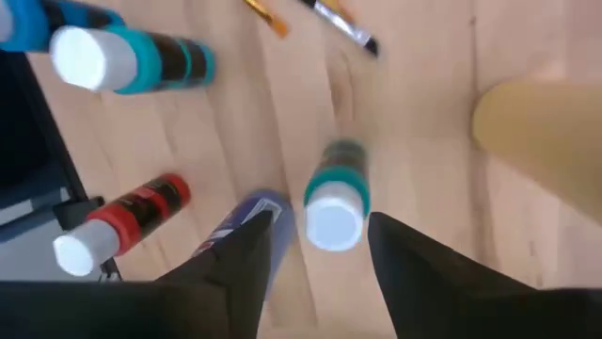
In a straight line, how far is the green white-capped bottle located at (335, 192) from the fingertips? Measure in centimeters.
2.8 cm
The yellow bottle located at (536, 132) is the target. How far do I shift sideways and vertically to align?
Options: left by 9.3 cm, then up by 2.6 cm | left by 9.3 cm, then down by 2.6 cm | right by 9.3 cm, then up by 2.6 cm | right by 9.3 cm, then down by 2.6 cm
right by 9.3 cm, then up by 2.6 cm
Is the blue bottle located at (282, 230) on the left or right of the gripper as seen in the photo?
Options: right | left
left
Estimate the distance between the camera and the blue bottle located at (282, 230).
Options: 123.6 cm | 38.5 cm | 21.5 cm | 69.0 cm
21.5 cm
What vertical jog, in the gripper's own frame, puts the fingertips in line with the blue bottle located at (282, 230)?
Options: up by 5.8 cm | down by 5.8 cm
down by 5.8 cm
